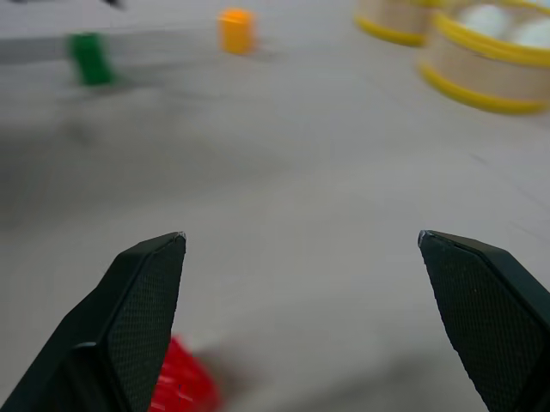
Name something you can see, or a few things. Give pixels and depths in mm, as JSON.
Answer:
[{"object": "green cube", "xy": [90, 57], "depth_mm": 317}]

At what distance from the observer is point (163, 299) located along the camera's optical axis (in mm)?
80

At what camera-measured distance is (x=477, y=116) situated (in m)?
0.34

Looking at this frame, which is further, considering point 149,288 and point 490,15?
point 490,15

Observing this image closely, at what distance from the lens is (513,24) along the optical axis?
41.0 centimetres

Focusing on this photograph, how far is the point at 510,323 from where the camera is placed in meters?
0.06

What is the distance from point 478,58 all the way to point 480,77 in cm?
1.9

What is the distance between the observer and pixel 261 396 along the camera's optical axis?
0.460ft

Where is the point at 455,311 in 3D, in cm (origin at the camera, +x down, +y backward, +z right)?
(2.6, -8.3, 4.5)

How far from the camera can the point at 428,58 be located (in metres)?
0.39

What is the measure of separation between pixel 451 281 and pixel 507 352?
22mm

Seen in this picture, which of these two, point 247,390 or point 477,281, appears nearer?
point 477,281

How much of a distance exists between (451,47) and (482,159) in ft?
0.50

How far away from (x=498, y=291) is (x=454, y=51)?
0.38 metres

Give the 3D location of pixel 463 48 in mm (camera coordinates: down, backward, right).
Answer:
(-165, -356, 203)

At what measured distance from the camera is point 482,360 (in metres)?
0.07

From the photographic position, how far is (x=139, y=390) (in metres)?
0.07

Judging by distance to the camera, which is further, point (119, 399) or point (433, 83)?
point (433, 83)
